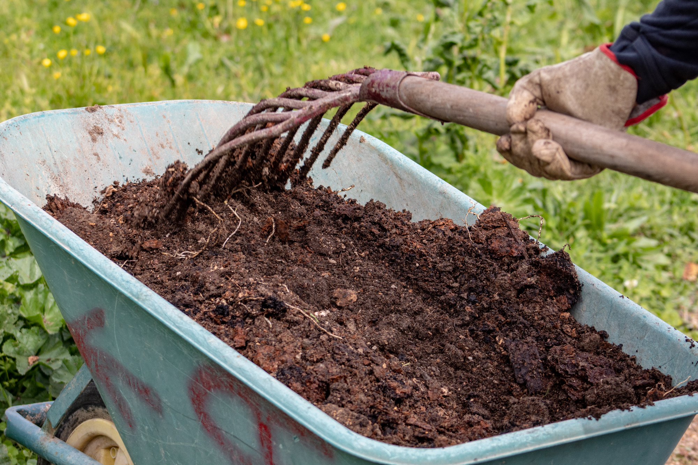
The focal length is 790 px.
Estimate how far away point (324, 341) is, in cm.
74.4
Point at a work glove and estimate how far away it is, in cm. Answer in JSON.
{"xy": [575, 99], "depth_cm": 65.2}
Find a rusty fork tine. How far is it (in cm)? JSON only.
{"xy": [323, 141], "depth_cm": 92.0}
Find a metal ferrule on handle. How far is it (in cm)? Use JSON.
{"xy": [391, 87], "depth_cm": 73.0}
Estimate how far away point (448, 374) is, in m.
0.788
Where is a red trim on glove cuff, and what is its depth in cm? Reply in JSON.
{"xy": [631, 72], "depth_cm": 64.5}
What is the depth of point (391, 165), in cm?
99.6
